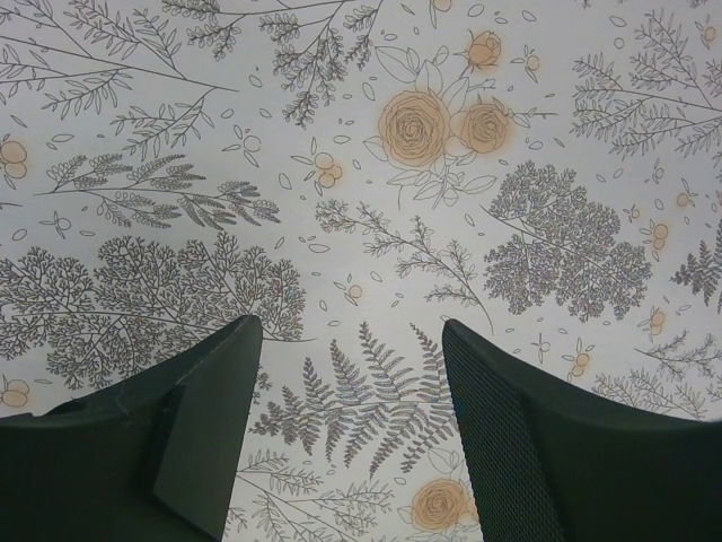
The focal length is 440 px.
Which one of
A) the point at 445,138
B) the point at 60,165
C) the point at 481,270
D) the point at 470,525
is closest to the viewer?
the point at 60,165

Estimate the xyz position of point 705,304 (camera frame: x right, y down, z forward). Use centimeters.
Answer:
(24.4, 2.0, 30.1)

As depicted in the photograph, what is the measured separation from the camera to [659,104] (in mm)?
261

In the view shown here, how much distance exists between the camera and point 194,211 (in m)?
0.220

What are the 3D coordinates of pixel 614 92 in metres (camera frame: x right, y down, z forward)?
(0.152, -0.106, 0.253)

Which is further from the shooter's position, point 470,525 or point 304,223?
point 470,525

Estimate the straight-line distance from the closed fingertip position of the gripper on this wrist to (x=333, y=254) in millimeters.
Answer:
95

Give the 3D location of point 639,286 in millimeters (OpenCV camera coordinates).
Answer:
(187, 7, 286)

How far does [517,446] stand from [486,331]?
196mm

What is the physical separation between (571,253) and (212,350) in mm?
236

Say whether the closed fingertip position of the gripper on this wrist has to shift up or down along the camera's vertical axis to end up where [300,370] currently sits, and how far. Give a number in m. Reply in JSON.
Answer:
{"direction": "down", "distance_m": 0.036}

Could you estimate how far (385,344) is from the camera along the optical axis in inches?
10.12

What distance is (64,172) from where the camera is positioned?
0.669 feet

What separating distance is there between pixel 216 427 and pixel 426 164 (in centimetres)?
18.1

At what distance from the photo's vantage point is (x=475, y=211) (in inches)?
9.88

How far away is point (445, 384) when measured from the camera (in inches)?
10.67

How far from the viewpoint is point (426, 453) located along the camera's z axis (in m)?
0.279

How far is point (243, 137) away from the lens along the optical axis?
8.54 inches

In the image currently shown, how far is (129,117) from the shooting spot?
0.672 feet

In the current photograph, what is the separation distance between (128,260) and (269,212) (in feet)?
0.240

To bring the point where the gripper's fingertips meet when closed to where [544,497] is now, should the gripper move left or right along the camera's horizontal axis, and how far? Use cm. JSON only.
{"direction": "right", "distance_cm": 3.2}

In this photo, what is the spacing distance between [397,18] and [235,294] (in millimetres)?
163

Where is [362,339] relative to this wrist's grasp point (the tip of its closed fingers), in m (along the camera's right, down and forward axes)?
(0.007, 0.019, 0.104)

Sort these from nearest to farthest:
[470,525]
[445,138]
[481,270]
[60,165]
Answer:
[60,165], [445,138], [481,270], [470,525]

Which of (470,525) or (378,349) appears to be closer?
(378,349)

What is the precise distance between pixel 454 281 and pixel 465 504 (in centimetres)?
15.5

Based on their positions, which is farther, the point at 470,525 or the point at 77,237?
the point at 470,525
